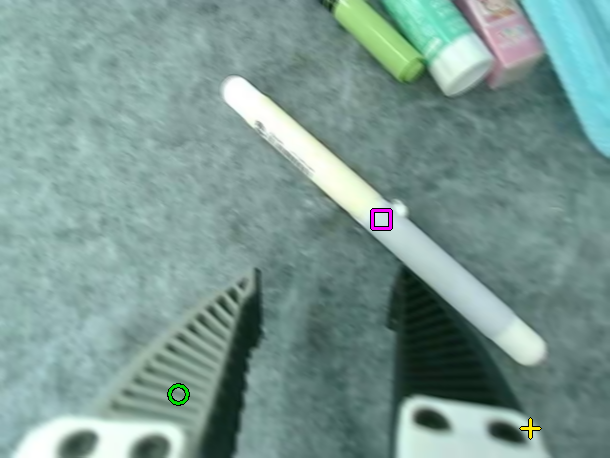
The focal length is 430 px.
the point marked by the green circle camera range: 3.4 in
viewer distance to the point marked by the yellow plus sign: 2.9 in
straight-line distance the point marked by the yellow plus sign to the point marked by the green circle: 2.5 in
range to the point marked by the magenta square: 5.7 in
